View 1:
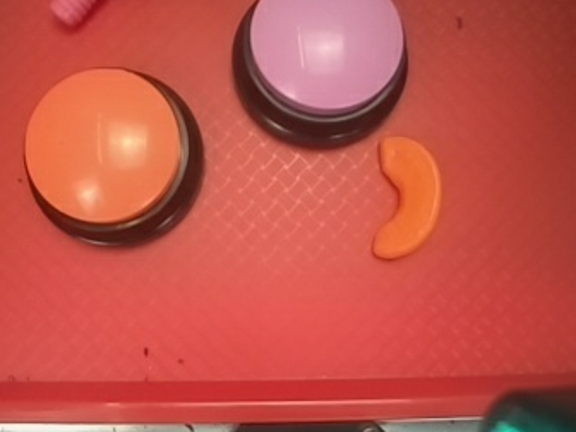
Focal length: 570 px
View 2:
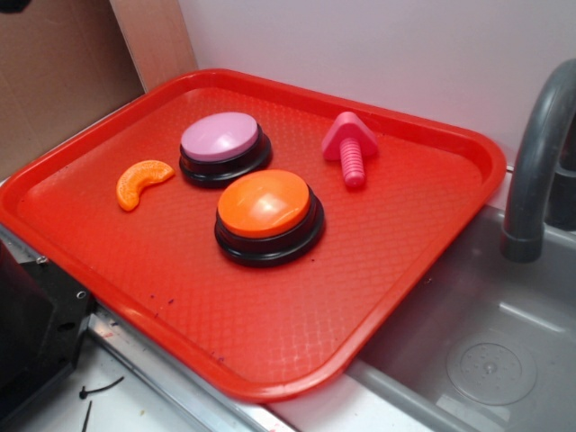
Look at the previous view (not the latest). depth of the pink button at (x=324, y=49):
10.4 inches
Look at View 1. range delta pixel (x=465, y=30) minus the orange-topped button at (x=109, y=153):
2.3 inches
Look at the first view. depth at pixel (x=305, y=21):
10.5 inches
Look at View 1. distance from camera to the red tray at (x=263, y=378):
10.9 inches
